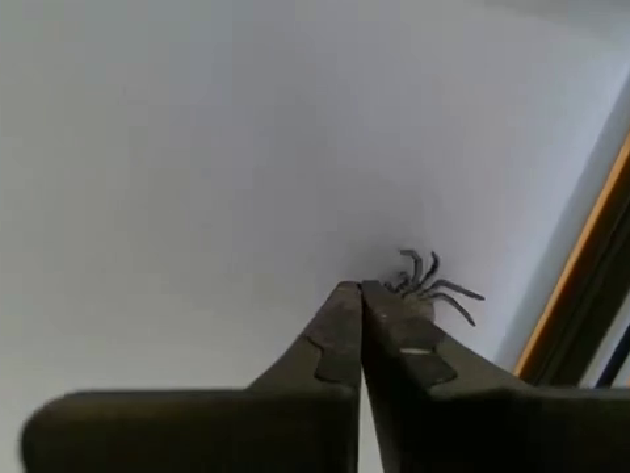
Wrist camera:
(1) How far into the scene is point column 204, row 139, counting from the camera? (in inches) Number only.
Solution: 4.0
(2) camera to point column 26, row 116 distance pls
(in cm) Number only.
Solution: 9.3
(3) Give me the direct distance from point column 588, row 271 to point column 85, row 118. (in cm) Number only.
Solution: 14.8
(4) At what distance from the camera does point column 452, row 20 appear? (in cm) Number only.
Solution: 10.6
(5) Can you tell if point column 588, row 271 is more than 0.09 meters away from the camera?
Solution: Yes.
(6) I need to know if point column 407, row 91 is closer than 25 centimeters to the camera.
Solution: Yes.
